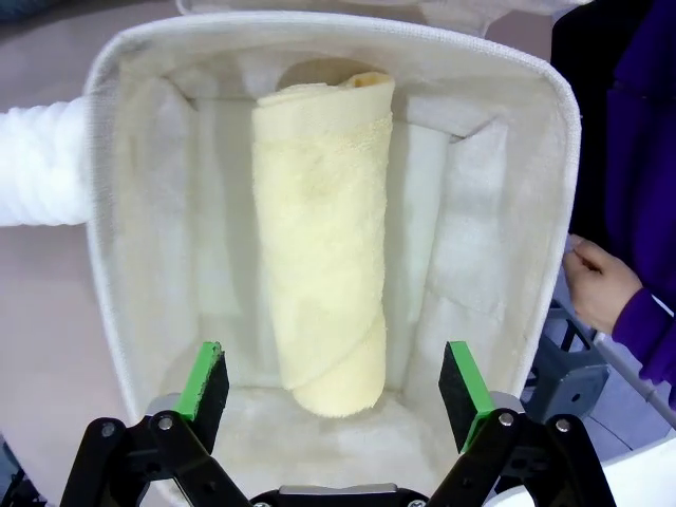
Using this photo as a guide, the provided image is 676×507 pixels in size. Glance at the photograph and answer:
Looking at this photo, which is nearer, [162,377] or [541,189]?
[541,189]

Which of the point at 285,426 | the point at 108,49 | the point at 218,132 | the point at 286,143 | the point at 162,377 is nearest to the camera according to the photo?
the point at 108,49

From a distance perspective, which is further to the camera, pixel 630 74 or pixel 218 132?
pixel 630 74

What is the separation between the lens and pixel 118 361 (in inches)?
6.49

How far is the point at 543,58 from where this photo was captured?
0.251 meters

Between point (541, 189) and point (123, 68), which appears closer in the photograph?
point (123, 68)

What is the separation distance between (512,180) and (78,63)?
1.037 ft

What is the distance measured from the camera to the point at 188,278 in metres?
0.267

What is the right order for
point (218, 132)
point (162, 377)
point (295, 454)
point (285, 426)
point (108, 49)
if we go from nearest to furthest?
point (108, 49)
point (162, 377)
point (218, 132)
point (295, 454)
point (285, 426)

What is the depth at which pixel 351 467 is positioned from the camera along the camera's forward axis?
26.3cm

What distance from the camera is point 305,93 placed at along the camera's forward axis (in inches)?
7.02

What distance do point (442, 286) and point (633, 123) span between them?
0.262 m

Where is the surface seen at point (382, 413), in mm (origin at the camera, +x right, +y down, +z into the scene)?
(36, 129, 313)

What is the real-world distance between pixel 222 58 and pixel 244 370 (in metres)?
0.243

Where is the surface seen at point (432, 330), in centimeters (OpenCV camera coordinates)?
(7.4, 5.4, 30.2)

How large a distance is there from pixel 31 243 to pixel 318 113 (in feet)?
0.892

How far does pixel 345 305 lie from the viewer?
8.98 inches

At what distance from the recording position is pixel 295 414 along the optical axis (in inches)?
12.03

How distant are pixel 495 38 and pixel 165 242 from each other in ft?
0.921

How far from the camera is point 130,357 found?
16.9 centimetres

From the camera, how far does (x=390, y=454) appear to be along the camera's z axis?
0.275m

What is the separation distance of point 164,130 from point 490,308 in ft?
0.779

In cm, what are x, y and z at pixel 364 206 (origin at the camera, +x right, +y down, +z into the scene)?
(1.3, -3.1, 20.8)
